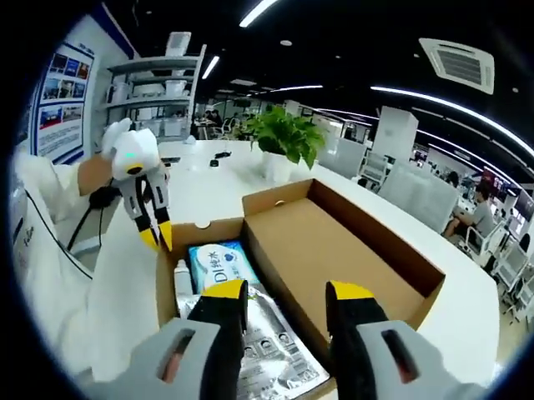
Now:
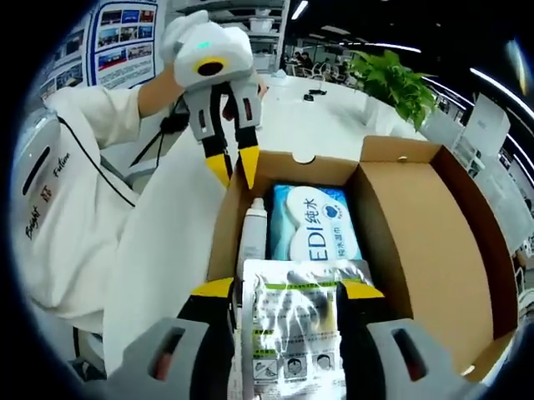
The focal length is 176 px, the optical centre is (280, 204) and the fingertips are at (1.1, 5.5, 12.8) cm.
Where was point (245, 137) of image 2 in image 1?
[161, 215]
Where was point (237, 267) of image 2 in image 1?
[177, 309]
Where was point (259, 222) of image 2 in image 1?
[184, 275]
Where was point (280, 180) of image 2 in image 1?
[192, 243]
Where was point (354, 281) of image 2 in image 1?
[252, 296]
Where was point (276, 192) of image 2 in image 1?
[190, 252]
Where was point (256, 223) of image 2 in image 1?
[183, 277]
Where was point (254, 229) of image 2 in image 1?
[182, 281]
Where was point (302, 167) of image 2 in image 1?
[204, 231]
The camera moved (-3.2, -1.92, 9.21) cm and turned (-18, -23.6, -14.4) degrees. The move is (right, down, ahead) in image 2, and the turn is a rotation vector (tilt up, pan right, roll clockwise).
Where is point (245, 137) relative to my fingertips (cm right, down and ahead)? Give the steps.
Match in image 1: (161, 215)
Lens distortion: too large to triangulate
Estimated depth ≈ 17.3 cm
Right of the camera ≈ -3.6 cm
Down from the camera ≈ -7.1 cm
From the fingertips = (right, down, depth) − fingertips = (-3.6, -7.1, 17.3) − (1.1, 5.5, 12.8) = (-4.7, -12.6, 4.5) cm
Between the fingers? no
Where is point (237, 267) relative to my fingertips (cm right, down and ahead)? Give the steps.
Match in image 1: (177, 309)
Lens distortion: too large to triangulate
Estimated depth ≈ 16.9 cm
Right of the camera ≈ -4.4 cm
Down from the camera ≈ 6.6 cm
From the fingertips = (right, down, depth) − fingertips = (-4.4, 6.6, 16.9) − (1.1, 5.5, 12.8) = (-5.5, 1.1, 4.1) cm
Between the fingers? no
